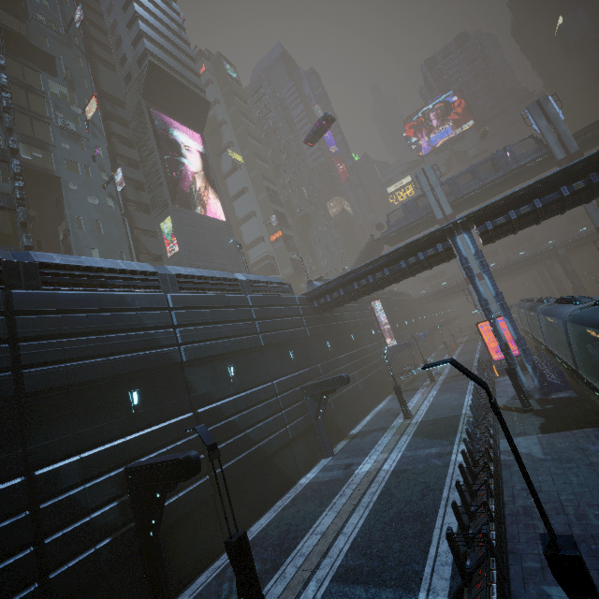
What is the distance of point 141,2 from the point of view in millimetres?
38688

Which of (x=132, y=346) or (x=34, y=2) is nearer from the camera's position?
(x=132, y=346)

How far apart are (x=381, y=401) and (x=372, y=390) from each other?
1861 mm

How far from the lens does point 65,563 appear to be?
892 centimetres

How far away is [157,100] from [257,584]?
154 ft

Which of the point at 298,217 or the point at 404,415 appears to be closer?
the point at 404,415

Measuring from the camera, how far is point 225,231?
39.3 metres

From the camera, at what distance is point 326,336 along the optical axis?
89.9ft

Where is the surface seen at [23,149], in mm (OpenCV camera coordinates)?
(-22720, -12382, 24688)

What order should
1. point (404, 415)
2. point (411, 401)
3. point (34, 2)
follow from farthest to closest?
point (34, 2)
point (411, 401)
point (404, 415)

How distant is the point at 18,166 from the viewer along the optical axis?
2169cm

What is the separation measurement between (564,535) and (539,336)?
2715 centimetres

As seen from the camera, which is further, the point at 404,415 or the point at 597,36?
the point at 597,36

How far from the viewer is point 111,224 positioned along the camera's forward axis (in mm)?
28375

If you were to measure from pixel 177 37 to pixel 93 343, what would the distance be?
51.0 m

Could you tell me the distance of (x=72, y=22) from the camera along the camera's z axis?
111 ft

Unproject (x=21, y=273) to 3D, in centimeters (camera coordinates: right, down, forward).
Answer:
(-1024, -95, 1105)

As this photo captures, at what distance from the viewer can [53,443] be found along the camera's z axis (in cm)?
981

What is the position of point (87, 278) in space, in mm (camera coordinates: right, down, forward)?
(-9262, -920, 13086)

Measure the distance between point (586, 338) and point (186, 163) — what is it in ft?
275

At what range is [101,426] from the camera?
11.0 meters

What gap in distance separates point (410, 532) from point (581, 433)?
8.76 m

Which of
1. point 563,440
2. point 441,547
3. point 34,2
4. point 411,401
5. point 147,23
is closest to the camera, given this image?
point 441,547
